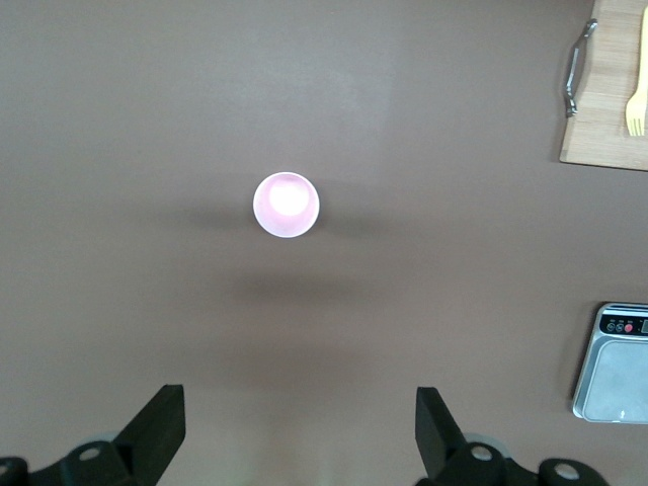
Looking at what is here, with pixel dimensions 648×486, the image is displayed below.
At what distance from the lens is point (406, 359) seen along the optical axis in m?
0.612

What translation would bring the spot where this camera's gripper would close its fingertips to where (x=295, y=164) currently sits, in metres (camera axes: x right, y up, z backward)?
(-0.033, 0.173, -0.362)

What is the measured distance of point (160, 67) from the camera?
48.5 centimetres

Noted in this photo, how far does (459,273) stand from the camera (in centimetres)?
58.1

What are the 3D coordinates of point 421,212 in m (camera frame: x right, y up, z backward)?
(0.133, 0.050, -0.554)

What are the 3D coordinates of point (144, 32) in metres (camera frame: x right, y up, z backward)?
(-0.223, 0.261, -0.474)

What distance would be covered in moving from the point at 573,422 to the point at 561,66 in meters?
0.571

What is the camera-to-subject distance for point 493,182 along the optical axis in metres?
0.549

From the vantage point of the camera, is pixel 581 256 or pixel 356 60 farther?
pixel 581 256

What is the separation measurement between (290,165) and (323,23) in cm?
17.9

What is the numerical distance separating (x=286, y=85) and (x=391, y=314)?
13.92 inches

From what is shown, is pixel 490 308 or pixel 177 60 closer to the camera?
pixel 177 60

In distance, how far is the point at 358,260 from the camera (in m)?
0.566

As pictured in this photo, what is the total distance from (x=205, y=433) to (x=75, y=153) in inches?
17.99

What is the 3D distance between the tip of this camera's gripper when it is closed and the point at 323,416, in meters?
0.511

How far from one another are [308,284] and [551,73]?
17.11 inches

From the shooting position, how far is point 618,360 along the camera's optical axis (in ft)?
1.986

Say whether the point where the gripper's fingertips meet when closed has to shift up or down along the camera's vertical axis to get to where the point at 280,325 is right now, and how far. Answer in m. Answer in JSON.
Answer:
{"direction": "down", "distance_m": 0.054}

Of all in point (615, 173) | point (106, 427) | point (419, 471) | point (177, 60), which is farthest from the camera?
point (419, 471)

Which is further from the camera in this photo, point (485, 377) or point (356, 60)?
point (485, 377)

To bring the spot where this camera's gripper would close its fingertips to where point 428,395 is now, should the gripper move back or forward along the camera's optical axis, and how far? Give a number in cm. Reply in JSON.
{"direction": "back", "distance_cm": 2.5}

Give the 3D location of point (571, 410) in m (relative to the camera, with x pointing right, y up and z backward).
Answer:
(0.413, -0.276, -0.657)

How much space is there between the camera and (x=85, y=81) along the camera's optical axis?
19.03 inches

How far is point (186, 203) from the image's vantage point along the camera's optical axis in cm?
53.0

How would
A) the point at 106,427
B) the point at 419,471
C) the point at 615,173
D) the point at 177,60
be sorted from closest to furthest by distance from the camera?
1. the point at 177,60
2. the point at 615,173
3. the point at 106,427
4. the point at 419,471

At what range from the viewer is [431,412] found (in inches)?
5.01

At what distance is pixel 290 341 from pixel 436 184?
31.3 cm
